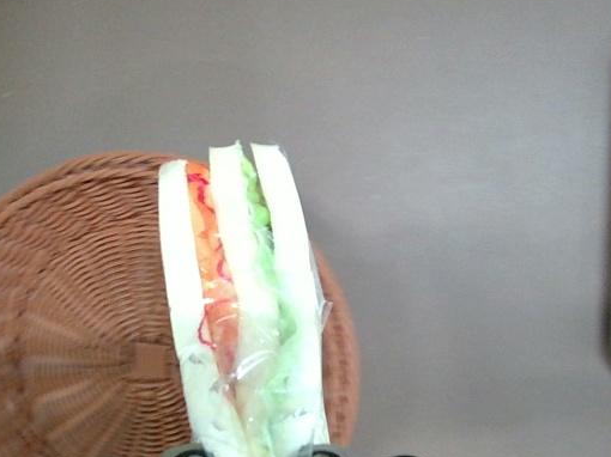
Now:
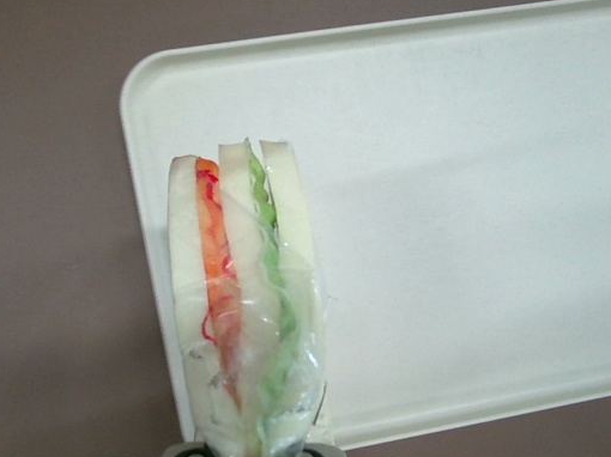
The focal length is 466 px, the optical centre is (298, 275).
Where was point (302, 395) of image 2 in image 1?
moved
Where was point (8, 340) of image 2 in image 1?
[478, 234]
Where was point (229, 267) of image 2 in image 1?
moved
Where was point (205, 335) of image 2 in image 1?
moved
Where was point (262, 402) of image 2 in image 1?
moved
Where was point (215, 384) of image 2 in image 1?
moved
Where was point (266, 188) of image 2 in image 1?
moved
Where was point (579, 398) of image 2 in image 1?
out of view
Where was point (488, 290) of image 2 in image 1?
out of view
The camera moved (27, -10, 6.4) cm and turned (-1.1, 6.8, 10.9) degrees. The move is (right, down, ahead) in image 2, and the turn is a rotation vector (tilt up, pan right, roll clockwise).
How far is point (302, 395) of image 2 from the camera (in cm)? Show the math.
In image 1: it moved, so can't triangulate
Depth ≈ 12.2 cm
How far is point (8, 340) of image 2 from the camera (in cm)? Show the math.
In image 1: (478, 234)
Lens distortion: small
Without the rotation = (478, 234) rotated by (1.1, -6.8, -10.9) degrees = (406, 200)
Shift in x = 406 − 8 = 398 px
Pixels from centre = 406 − 298 = 108 px
Depth = (focal length × move right − pixels from centre × move ahead) ÷ shift = (466 × 27 − 108 × 6.4) ÷ 398 = (12582 − 691.2) ÷ 398 = 11890.8 ÷ 398 = 29.9 cm
